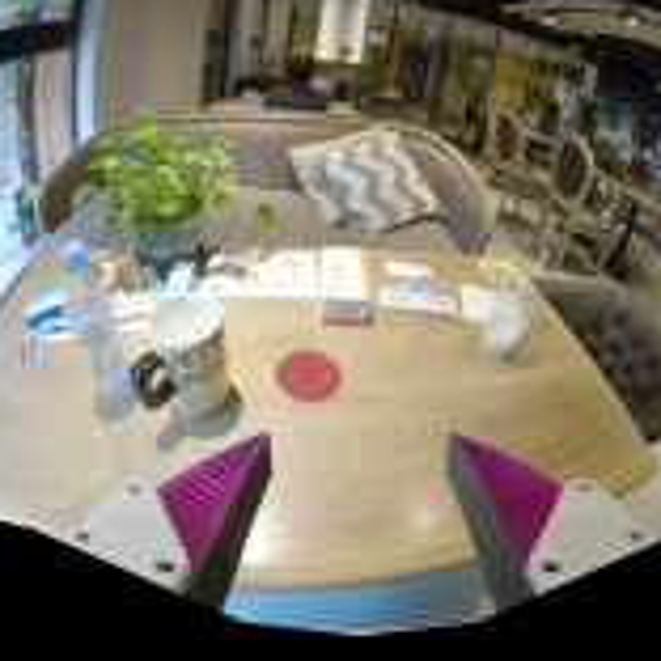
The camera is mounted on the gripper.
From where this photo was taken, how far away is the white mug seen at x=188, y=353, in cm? 35.8 centimeters
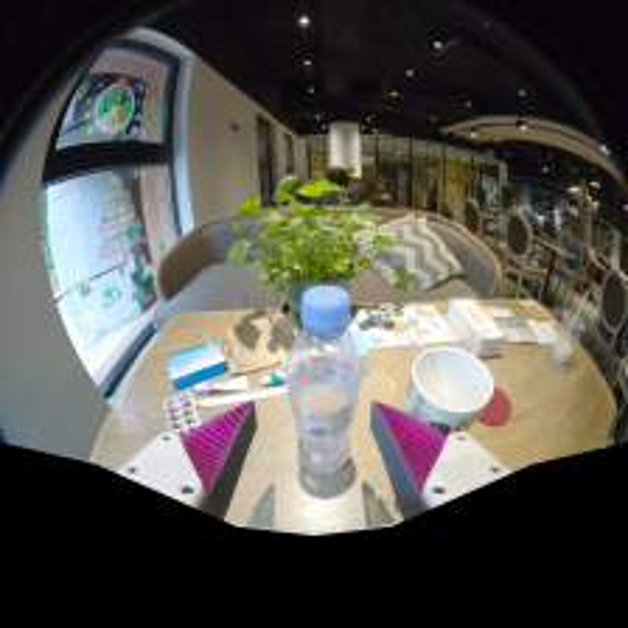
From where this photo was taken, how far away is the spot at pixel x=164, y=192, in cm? 126.6 centimeters
